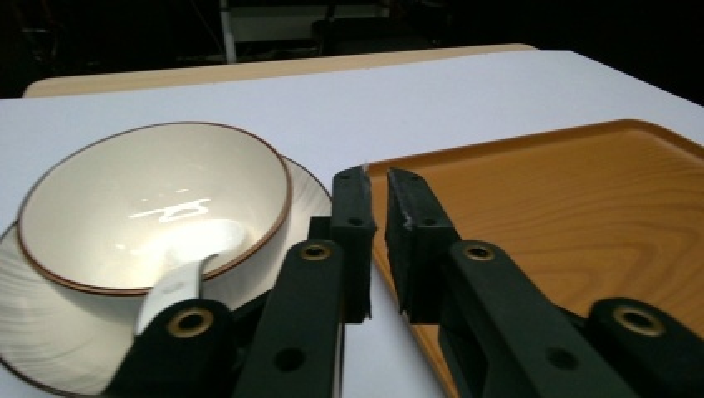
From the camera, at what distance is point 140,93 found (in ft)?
1.257

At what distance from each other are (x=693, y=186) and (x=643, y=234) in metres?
0.113

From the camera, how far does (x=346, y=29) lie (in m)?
1.291

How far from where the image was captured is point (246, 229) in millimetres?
207

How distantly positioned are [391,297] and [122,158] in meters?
0.169

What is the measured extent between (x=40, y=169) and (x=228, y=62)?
1529mm

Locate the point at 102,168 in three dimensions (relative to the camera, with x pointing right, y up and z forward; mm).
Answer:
(-130, 16, 186)

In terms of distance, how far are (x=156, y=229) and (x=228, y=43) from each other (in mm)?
1589

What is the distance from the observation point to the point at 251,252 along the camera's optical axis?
0.471 feet

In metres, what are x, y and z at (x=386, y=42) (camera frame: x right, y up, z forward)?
(0.115, 0.532, 1.216)

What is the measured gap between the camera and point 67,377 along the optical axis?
14.5cm

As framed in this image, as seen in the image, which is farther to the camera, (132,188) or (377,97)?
(377,97)

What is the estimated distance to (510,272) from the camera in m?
0.067

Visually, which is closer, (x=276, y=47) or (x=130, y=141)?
(x=130, y=141)

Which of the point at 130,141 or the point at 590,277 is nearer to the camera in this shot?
the point at 130,141

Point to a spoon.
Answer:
(178, 282)

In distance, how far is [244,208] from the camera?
0.210 metres

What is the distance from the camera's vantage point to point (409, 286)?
0.273ft
